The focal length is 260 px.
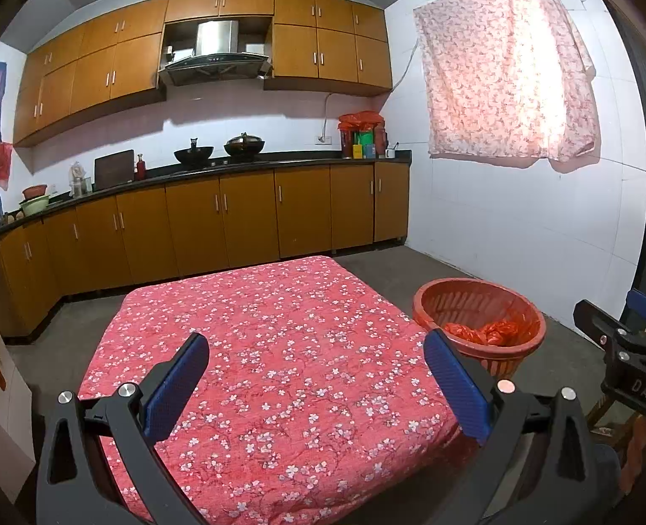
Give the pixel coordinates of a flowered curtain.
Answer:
(503, 69)

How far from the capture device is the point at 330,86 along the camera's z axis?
190.6 centimetres

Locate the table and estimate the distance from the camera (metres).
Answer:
(275, 364), 0.321 metres

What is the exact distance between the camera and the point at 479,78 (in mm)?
1099

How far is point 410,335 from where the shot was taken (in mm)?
365

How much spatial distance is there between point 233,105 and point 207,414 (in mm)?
2290

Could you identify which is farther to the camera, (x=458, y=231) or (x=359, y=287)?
(x=458, y=231)

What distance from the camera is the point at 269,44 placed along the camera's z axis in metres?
1.526

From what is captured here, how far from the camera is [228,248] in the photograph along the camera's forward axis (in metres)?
1.711

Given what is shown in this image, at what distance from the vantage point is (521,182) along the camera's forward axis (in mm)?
1115

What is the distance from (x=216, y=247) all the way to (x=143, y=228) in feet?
1.783

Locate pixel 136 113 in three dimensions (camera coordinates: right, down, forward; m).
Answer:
(-1.572, -1.254, 1.498)

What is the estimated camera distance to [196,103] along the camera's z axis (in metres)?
1.694

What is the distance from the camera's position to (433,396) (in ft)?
0.819

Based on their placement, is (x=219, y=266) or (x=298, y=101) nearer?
(x=219, y=266)

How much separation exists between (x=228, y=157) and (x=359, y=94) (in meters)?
1.405

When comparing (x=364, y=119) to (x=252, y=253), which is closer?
(x=252, y=253)

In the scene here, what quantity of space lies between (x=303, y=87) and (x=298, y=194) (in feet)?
3.515

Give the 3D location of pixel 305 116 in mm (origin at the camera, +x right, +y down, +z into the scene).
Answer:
(-158, -1335, 2101)
